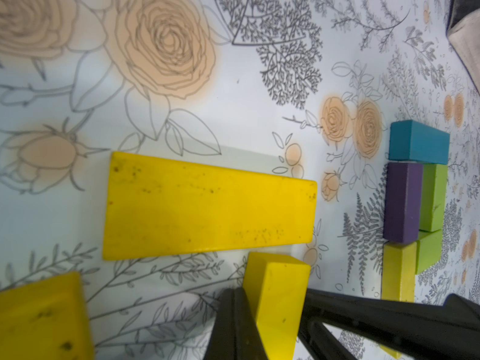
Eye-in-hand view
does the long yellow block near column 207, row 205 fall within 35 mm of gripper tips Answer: no
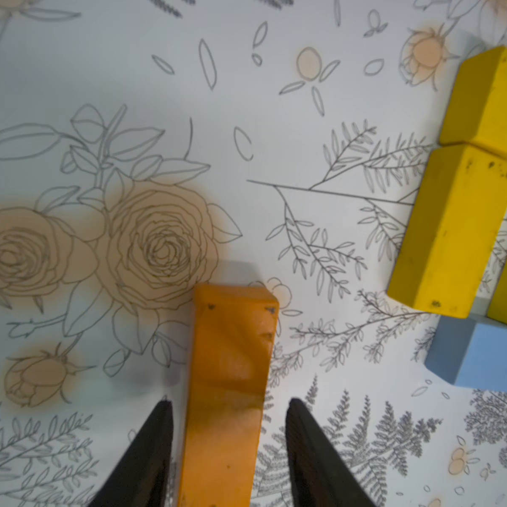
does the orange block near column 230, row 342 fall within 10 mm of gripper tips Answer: no
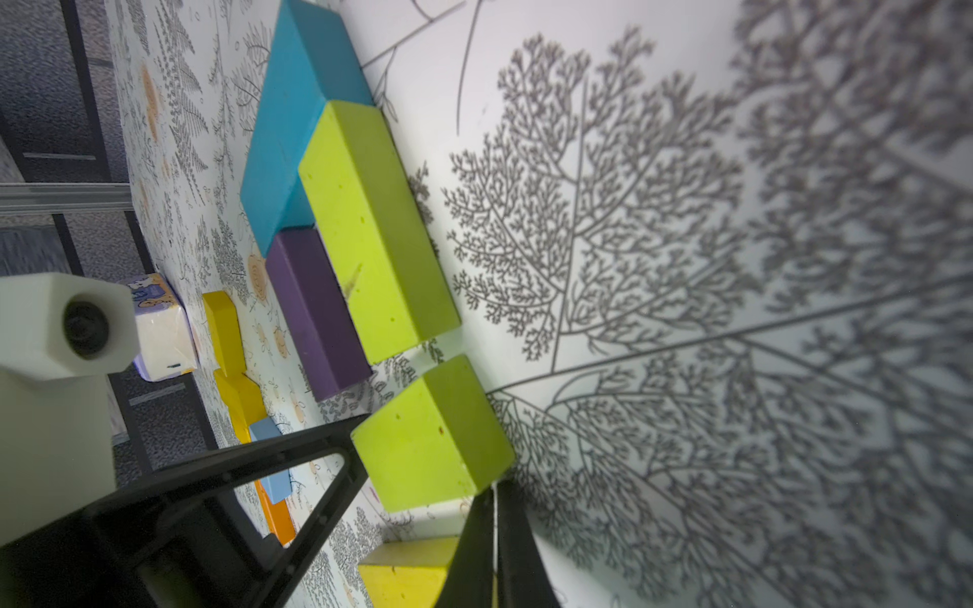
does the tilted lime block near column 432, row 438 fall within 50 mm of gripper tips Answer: yes
